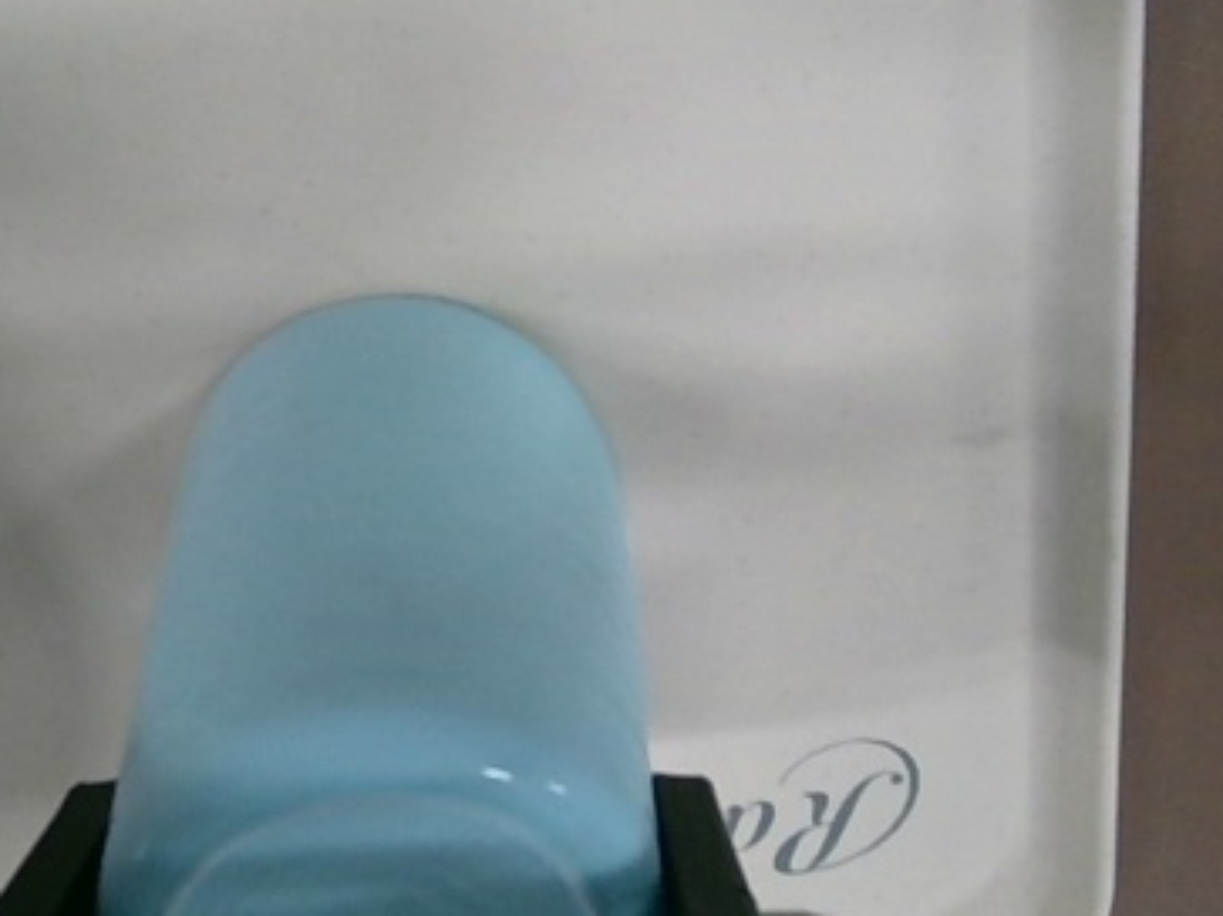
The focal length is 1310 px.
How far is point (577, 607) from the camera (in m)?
0.146
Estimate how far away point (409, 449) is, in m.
0.157
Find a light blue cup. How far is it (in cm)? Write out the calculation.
Pixel: (392, 671)
Endpoints: (136, 717), (645, 717)
Size in pixels = 645 - 136 = 509 px
Physical size ≈ 5.4 cm
Distance = focal length · physical size / size in pixels = 1310 · 5.4 / 509 = 13.9 cm
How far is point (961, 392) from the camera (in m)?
0.198
